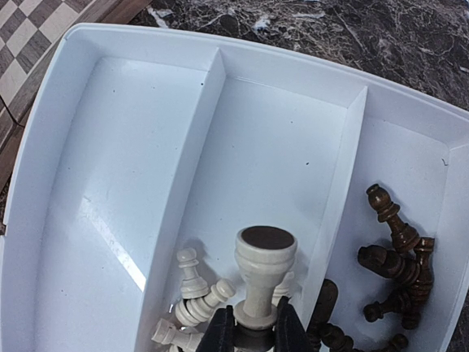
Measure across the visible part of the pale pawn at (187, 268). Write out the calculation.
Real size ≈ 2.7 cm
Opposite edges: (181, 249), (197, 297)
Size in the image = √((197 - 181)² + (297 - 249)²) = 51 px
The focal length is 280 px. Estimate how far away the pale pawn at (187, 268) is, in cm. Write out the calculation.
Distance from the camera = focal length × real size / size in the image = 280 × 2.7 / 51 = 14.8 cm
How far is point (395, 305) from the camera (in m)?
0.14
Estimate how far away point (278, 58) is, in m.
0.13
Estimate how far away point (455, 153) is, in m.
0.15
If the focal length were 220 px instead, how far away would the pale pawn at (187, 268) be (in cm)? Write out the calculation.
Distance from the camera = focal length × real size / size in the image = 220 × 2.7 / 51 = 11.6 cm
